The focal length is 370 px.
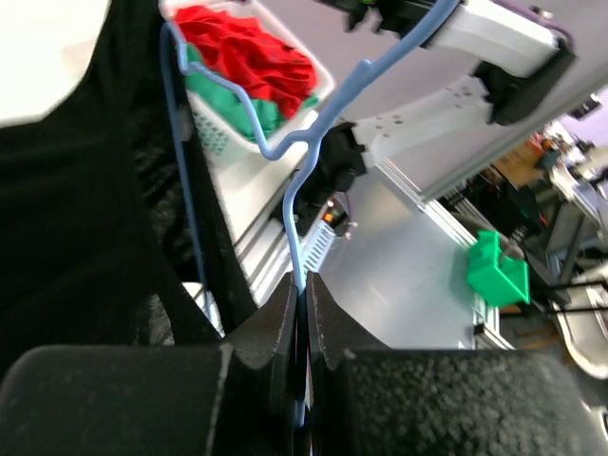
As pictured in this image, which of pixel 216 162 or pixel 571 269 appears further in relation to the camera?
pixel 571 269

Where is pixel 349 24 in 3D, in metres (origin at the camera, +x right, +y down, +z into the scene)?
(0.043, -0.212, 0.374)

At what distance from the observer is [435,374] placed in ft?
0.104

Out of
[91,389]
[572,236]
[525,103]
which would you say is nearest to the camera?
[91,389]

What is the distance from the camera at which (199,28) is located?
1.739 feet

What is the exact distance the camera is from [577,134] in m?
1.940

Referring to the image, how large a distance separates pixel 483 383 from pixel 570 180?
7.266 ft

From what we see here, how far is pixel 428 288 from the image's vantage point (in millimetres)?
773

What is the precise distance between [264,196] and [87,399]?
596 mm

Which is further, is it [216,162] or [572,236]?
[572,236]

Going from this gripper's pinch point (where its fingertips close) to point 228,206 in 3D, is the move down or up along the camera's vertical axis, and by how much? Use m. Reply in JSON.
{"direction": "up", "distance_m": 0.058}

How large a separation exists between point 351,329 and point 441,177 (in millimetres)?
876

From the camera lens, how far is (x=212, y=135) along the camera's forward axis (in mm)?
518

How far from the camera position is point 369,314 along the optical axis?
0.630m

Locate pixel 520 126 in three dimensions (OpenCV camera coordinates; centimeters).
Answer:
(43.7, -21.8, 75.3)

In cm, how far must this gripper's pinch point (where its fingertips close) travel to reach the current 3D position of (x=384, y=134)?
46.2

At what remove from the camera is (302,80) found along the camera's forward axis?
56.8 cm

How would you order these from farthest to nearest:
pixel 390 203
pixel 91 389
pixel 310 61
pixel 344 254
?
pixel 390 203 → pixel 344 254 → pixel 310 61 → pixel 91 389

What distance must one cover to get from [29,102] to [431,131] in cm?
54.1

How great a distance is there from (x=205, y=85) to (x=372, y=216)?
1.380ft

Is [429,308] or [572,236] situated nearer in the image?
[429,308]

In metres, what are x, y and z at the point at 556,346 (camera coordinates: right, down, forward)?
(1.405, 0.631, 2.070)

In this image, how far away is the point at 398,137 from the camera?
0.559m

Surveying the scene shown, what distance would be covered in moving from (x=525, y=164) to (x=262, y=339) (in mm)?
2014

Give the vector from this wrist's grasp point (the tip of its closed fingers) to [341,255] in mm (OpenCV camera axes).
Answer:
(64, 20, 511)

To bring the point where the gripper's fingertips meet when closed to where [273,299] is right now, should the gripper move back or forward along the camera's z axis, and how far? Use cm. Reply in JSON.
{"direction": "back", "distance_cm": 4.1}

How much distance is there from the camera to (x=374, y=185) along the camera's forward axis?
2.759 ft
